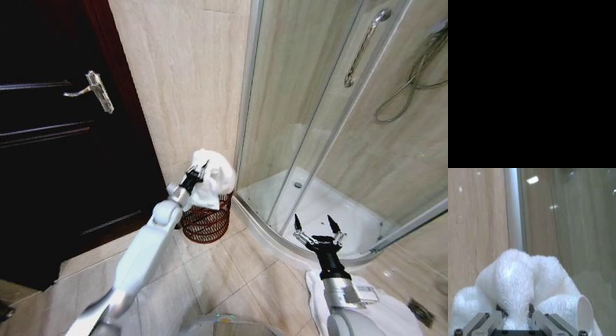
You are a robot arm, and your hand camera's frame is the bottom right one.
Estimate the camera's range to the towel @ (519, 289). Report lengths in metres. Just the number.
0.183
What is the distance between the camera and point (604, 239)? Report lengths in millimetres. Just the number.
486
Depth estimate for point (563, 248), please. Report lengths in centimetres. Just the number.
52.3
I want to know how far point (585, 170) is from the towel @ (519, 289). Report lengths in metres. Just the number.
0.417
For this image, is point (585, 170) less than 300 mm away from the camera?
Nope.
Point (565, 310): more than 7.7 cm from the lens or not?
Yep.
